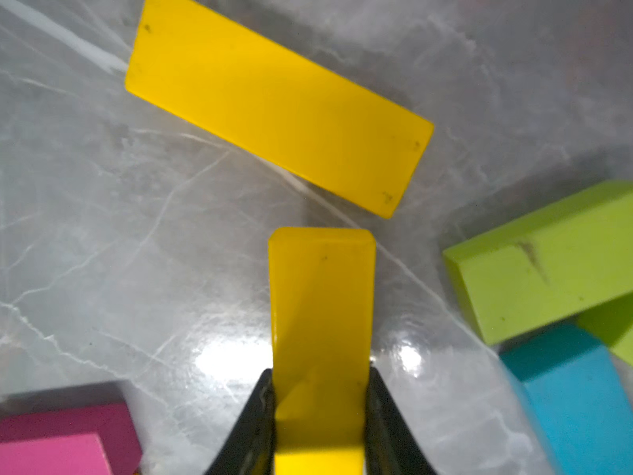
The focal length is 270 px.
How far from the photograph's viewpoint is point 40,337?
0.370ft

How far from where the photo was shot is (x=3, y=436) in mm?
110

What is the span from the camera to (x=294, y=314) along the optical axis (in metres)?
0.074

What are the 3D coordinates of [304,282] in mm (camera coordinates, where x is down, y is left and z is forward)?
(11, 3, 72)

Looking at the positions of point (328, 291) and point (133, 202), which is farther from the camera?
point (133, 202)

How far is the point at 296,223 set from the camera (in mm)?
100

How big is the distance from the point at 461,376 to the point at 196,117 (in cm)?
13.3

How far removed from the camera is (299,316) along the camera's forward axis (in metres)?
0.074

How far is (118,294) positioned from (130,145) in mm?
56

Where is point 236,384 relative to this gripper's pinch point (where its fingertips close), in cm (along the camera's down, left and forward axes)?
(1.0, 3.2, 1.8)

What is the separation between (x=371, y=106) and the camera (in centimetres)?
8.0

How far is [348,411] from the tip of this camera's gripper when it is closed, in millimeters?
19

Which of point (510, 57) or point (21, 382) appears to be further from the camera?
point (21, 382)

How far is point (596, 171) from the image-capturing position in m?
0.095

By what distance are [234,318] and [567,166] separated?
0.133m

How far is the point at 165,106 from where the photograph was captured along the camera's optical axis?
80 millimetres

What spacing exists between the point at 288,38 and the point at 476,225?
9.0 cm

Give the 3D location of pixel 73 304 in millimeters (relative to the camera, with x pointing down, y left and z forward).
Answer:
(27, 103, 109)

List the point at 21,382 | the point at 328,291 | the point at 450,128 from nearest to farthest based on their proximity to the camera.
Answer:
the point at 328,291
the point at 450,128
the point at 21,382

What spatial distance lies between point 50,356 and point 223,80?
134mm

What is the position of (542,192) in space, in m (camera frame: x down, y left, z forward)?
(-0.015, -0.080, 0.097)

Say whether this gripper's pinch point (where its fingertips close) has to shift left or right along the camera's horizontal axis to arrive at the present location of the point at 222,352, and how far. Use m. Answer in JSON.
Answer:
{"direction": "left", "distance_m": 0.037}

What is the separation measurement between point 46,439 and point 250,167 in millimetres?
131

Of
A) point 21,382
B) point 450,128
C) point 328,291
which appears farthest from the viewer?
point 21,382

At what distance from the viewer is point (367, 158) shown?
0.270 feet

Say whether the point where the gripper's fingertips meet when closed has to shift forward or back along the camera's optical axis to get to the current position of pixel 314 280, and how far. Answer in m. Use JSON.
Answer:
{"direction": "back", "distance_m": 0.024}
